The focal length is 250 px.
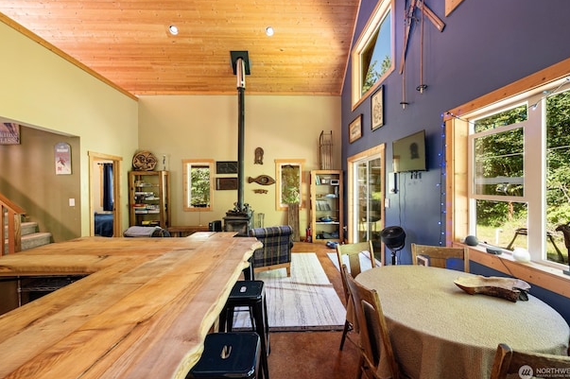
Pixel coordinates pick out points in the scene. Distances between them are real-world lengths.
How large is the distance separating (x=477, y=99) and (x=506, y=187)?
0.76 m

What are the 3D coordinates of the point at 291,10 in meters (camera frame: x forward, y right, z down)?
(4.66, 0.12, -3.36)

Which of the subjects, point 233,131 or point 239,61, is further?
point 233,131

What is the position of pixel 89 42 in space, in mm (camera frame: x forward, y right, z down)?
(4991, -3916, -2954)

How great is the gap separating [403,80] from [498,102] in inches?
59.8

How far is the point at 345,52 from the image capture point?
17.8 ft

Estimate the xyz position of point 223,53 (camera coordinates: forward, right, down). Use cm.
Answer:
(536, -132, -293)

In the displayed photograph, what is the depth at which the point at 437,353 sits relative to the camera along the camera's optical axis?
1.12 m

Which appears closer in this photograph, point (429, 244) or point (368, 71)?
point (429, 244)

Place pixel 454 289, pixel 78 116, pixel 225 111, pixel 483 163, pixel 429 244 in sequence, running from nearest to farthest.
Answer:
pixel 454 289, pixel 483 163, pixel 429 244, pixel 78 116, pixel 225 111

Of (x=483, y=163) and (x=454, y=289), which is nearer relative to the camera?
(x=454, y=289)

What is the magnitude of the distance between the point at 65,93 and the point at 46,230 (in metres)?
2.34

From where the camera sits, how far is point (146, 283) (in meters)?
1.12

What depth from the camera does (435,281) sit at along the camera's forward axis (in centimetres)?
173

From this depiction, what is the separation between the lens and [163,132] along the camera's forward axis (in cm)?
633

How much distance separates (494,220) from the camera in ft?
7.14

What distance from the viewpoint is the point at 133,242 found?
1910mm

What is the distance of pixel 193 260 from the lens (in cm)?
145

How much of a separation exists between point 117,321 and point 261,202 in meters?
5.64

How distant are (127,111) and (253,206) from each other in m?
3.72

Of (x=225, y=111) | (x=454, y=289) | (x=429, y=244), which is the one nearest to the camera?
(x=454, y=289)

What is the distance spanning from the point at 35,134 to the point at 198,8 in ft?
11.8

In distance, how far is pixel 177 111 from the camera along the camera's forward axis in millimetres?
6354
